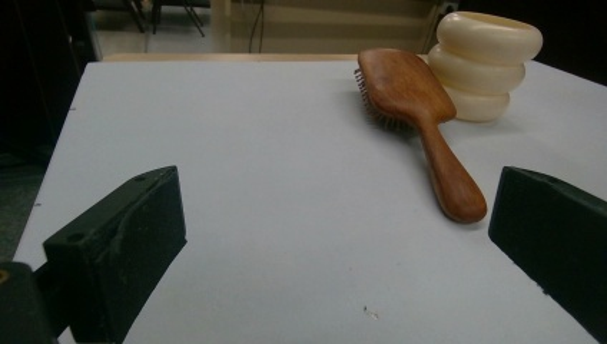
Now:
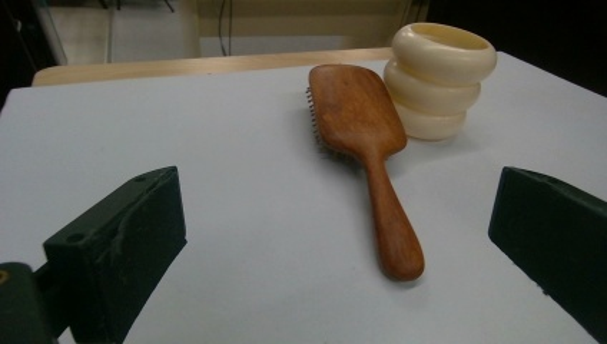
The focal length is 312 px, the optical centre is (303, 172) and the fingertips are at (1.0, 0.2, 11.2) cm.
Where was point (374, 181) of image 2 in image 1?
[429, 139]
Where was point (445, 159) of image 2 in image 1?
[492, 137]
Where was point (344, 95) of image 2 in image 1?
[394, 70]
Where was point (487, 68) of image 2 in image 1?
[534, 47]
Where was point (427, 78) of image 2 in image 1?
[474, 57]
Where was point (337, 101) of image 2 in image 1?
[388, 74]
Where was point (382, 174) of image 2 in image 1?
[437, 133]
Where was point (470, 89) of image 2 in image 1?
[515, 69]
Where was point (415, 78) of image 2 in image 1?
[462, 58]
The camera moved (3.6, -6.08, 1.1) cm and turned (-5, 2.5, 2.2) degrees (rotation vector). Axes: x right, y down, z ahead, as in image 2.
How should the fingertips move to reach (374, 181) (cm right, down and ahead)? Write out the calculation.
In image 1: (429, 139)
Lens distortion: small
Corrected for the turn = (429, 139) rotated by (5, -2.5, -2.2) degrees = (413, 107)
Disparity in y = 107 - 181 = -74 px
Pixels from centre = 107 - 172 = -65 px
Depth = (focal length * move down - pixels from centre * move ahead) / disparity = (312 * (-6.08) - (-65) * 1.1) / (-74) = (-1896.96 - (-71.5)) / (-74) = -1825.46 / (-74) = 24.7 cm
Right of the camera = (x - centre x) * depth / focal length = (374 - 303) * 24.7 / 312 = 5.6 cm
Down from the camera = (y - centre y) * depth / focal length = (181 - 172) * 24.7 / 312 = 0.7 cm
Offset = (right, down, depth) - fingertips = (5.6, 0.7, 24.7) - (1.0, 0.2, 11.2) = (4.6, 0.5, 13.5) cm
Between the fingers? no
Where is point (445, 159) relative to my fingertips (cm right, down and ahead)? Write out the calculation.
In image 1: (492, 137)
Lens distortion: small
Corrected for the turn = (492, 137) rotated by (5, -2.5, -2.2) degrees = (474, 103)
Disparity in y = 103 - 159 = -56 px
Pixels from centre = 103 - 172 = -69 px
Depth = (focal length * move down - pixels from centre * move ahead) / disparity = (312 * (-6.08) - (-69) * 1.1) / (-56) = (-1896.96 - (-75.9)) / (-56) = -1821.06 / (-56) = 32.5 cm
Right of the camera = (x - centre x) * depth / focal length = (445 - 303) * 32.5 / 312 = 14.8 cm
Down from the camera = (y - centre y) * depth / focal length = (159 - 172) * 32.5 / 312 = -1.4 cm
Offset = (right, down, depth) - fingertips = (14.8, -1.4, 32.5) - (1.0, 0.2, 11.2) = (13.8, -1.6, 21.3) cm
Between the fingers? no
